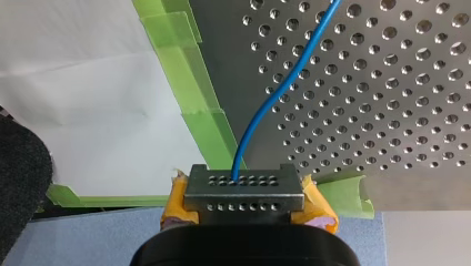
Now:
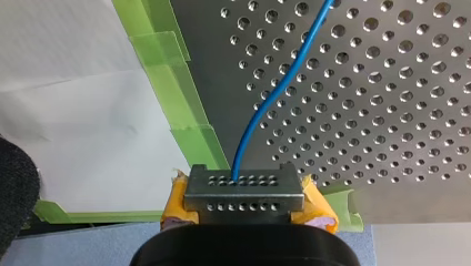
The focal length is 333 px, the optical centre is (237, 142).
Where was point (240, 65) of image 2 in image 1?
[252, 47]
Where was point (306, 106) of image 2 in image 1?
[319, 90]
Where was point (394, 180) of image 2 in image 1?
[408, 166]
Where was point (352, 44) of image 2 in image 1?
[368, 25]
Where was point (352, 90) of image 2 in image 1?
[367, 72]
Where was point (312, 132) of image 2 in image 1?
[325, 116]
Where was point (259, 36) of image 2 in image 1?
[272, 15]
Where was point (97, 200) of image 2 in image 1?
[108, 184]
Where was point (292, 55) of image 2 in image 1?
[306, 37]
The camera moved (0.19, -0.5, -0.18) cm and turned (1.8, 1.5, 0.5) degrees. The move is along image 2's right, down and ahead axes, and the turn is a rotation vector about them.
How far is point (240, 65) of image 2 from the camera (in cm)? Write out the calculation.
Match in image 1: (252, 47)
Lens distortion: small
Without the rotation = (252, 47) rotated by (-1.8, -1.5, -0.5) degrees = (242, 58)
Shift in y = 58 - 65 = -7 px, too small to triangulate
Estimated depth ≈ 25.7 cm
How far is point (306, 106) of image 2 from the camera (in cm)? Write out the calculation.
Match in image 1: (319, 90)
Lens distortion: small
Without the rotation = (319, 90) rotated by (-1.8, -1.5, -0.5) degrees = (309, 100)
Shift in y = 100 - 106 = -6 px, too small to triangulate
Estimated depth ≈ 27.0 cm
